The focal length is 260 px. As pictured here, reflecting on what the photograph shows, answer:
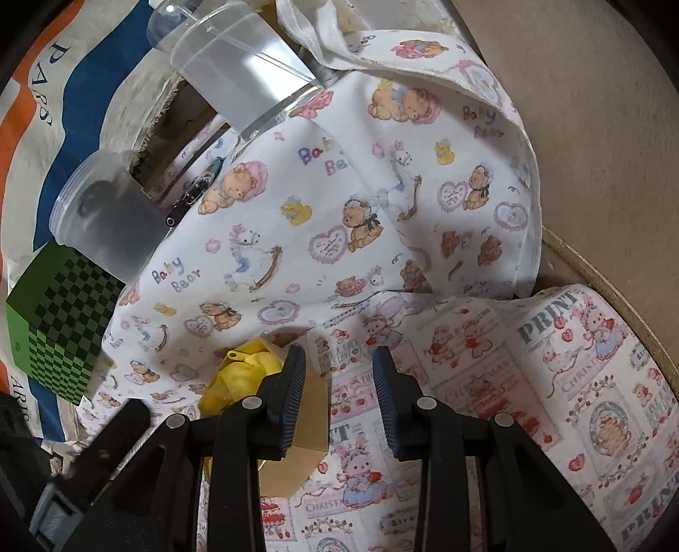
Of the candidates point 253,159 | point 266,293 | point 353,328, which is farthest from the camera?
point 353,328

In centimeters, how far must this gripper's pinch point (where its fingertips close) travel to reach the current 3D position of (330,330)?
8.8

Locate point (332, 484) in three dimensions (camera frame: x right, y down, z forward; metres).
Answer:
(-0.004, 0.123, 0.128)

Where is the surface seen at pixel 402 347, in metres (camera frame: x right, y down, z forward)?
(0.044, 0.043, 0.175)

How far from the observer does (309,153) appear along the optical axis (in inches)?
5.25

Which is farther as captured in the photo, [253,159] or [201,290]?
[201,290]

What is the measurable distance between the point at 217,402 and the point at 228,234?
0.148 meters

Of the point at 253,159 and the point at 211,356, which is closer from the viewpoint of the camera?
the point at 253,159

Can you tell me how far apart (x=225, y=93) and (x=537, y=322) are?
26.4 cm

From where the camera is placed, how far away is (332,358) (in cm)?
19.8

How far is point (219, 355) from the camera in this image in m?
0.222

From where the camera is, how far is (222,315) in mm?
198

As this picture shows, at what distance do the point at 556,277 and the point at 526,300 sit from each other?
0.276 ft

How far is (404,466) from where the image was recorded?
0.389ft

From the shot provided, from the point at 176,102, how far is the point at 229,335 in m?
0.295

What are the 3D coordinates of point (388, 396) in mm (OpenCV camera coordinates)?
(17, 39, 86)

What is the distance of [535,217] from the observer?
16.0 cm

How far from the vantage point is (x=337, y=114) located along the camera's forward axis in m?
0.115

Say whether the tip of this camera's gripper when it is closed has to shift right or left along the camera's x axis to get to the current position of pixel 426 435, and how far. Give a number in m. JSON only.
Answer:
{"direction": "right", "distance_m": 0.025}

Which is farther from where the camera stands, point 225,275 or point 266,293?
point 266,293

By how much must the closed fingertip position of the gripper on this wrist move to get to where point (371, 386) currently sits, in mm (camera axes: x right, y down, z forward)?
(21, 32, 38)

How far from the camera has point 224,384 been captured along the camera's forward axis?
0.199 meters

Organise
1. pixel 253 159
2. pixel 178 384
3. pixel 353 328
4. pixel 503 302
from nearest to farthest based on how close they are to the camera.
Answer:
pixel 253 159 < pixel 503 302 < pixel 353 328 < pixel 178 384

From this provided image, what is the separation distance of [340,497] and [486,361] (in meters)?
0.123

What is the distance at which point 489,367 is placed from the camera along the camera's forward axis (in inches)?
5.24

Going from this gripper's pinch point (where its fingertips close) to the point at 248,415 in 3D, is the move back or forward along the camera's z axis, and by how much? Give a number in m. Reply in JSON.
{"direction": "back", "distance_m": 0.059}

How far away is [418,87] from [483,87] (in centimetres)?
3.9
